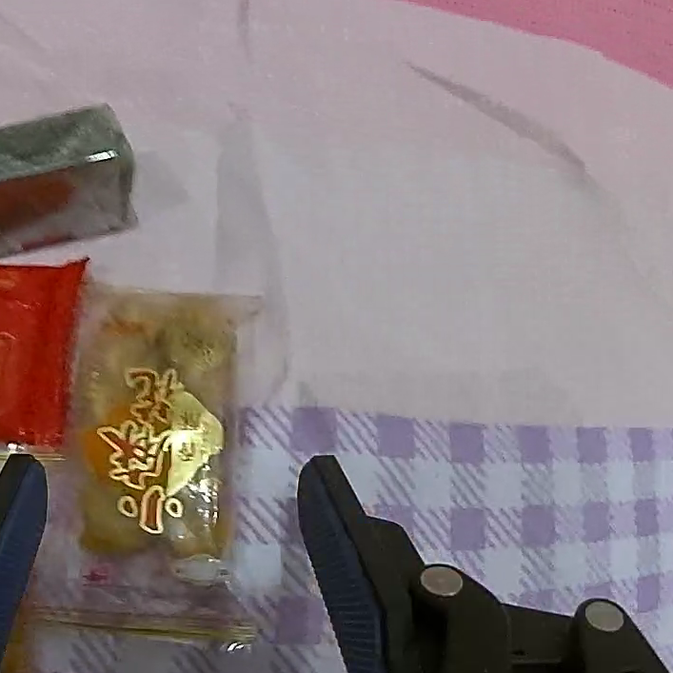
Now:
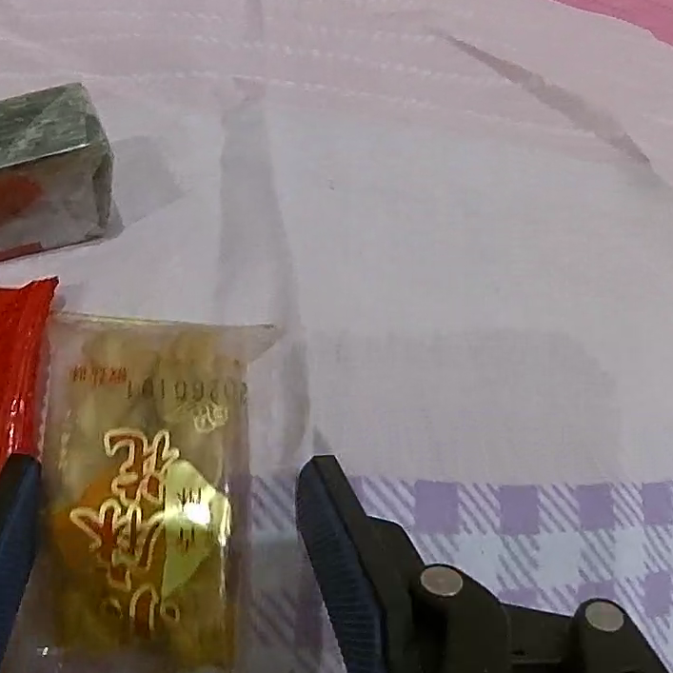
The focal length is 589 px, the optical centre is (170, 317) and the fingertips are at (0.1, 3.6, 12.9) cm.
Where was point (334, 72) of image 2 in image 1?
[311, 97]
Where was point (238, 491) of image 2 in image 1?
[231, 416]
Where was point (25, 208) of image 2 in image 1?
[62, 204]
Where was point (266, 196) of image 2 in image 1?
[254, 198]
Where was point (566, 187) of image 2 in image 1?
[513, 192]
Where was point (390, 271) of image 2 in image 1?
[357, 257]
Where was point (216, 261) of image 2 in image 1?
[214, 251]
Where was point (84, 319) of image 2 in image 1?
[109, 288]
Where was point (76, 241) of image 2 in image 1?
[102, 232]
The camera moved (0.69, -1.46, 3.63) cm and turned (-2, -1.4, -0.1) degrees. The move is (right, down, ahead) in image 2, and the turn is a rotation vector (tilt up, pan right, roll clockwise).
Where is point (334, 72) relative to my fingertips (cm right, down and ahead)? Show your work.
In image 1: (311, 97)
Lens distortion: too large to triangulate
Depth ≈ 18.4 cm
Right of the camera ≈ 5.6 cm
Down from the camera ≈ -8.4 cm
Offset = (right, down, depth) - fingertips = (5.6, -8.4, 18.4) - (0.1, 3.6, 12.9) = (5.5, -12.0, 5.5) cm
Would closing now pinch that exact spot? no
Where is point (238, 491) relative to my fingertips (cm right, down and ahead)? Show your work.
In image 1: (231, 416)
Lens distortion: small
Without the rotation = (231, 416) rotated by (2, 1.4, 0.1) degrees = (245, 395)
Parallax in y = 395 - 491 = -96 px
Pixels from centre = 395 - 317 = 78 px
Depth = (focal length × move down - pixels from centre × move ahead) / parallax = (589 × (-1.46) - 78 × 3.63) / (-96) = (-859.94 - 283.14) / (-96) = -1143.08 / (-96) = 11.9 cm
Right of the camera ≈ 1.4 cm
Down from the camera ≈ 3.7 cm
Offset = (right, down, depth) - fingertips = (1.4, 3.7, 11.9) - (0.1, 3.6, 12.9) = (1.3, 0.1, -1.0) cm
Would closing now pinch that exact spot? yes
